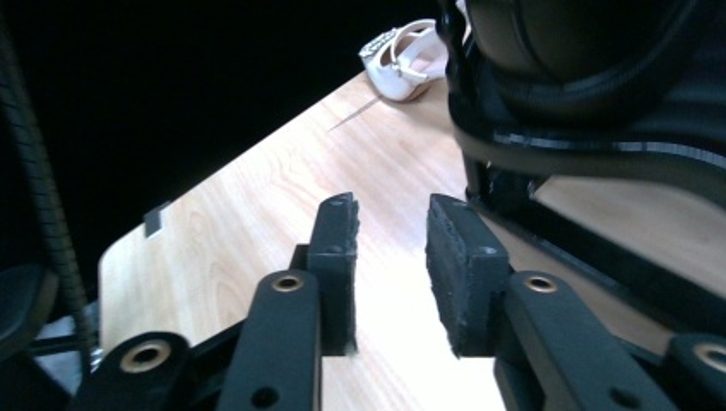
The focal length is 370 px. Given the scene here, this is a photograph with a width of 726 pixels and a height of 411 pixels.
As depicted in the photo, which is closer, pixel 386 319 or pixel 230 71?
pixel 386 319

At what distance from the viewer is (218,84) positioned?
56.9cm

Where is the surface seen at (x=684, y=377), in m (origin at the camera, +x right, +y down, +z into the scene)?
(0.047, 0.025, 0.054)

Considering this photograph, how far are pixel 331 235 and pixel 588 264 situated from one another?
0.210 metres

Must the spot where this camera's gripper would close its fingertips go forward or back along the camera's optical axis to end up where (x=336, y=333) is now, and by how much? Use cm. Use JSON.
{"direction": "back", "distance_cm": 3.5}

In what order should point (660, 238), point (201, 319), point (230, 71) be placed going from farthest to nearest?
point (230, 71), point (201, 319), point (660, 238)

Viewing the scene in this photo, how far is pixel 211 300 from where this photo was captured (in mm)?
335

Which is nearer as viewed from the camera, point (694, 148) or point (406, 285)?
point (694, 148)

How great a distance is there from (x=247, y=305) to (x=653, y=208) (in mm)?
312

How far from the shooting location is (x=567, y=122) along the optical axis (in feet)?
0.546

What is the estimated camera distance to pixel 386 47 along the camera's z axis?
0.427 m

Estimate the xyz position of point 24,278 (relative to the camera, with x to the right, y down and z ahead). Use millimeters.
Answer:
(-279, 60, 306)

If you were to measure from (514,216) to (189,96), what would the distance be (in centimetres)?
49.8

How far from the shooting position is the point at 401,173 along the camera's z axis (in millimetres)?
352

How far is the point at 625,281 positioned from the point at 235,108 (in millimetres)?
563

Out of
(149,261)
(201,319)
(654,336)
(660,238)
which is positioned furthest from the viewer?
(149,261)

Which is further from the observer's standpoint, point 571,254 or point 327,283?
point 571,254

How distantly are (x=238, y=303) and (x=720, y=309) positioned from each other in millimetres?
321

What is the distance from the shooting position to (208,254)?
0.377 meters

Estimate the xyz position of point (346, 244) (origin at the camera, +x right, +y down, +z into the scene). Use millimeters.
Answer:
(-3, 8, 80)

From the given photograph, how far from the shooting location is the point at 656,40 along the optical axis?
0.140 meters

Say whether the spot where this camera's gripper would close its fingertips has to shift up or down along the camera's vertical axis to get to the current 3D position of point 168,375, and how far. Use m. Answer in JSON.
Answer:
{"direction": "down", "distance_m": 0.018}

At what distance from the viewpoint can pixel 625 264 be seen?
0.727 ft

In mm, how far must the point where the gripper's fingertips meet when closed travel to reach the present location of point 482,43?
99

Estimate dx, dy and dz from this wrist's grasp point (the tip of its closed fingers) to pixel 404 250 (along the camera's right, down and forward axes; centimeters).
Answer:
(2.5, 3.0, 18.4)

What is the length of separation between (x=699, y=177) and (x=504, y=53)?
0.088 metres

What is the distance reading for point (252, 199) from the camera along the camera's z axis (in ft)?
1.338
